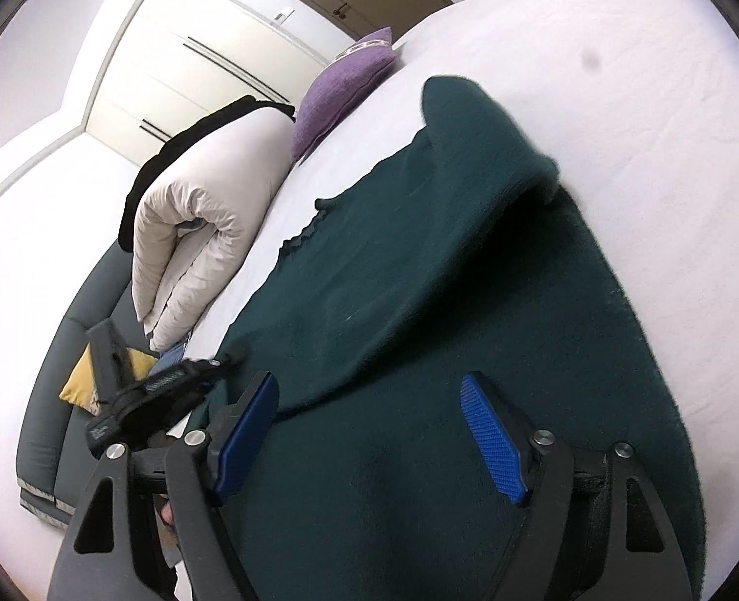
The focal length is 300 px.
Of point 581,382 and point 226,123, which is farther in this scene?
point 226,123

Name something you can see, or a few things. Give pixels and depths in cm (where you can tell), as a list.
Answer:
- sleeve (476, 145)
- yellow cushion (82, 380)
- pale wardrobe (197, 66): 156.0 cm
- grey sofa (70, 355)
- sweater (427, 301)

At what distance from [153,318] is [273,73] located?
2054mm

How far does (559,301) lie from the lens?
120 millimetres

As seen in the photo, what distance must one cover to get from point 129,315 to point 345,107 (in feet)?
5.15

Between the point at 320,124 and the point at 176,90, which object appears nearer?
the point at 320,124

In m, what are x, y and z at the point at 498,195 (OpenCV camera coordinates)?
(0.056, -0.046, 0.117)

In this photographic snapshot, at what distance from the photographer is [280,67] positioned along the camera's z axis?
1.80 meters

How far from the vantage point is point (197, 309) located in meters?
0.86

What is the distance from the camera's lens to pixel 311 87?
0.69m

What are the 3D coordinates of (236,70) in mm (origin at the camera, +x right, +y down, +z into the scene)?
(-1050, -1814, 1700)

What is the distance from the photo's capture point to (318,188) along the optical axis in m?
0.49

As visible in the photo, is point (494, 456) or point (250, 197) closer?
point (494, 456)

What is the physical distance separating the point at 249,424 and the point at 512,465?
8.0cm

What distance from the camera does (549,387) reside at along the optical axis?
10.8 centimetres

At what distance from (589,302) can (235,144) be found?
0.92 meters

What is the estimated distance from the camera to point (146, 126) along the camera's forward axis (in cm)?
177.3

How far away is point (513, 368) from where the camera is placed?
124 millimetres
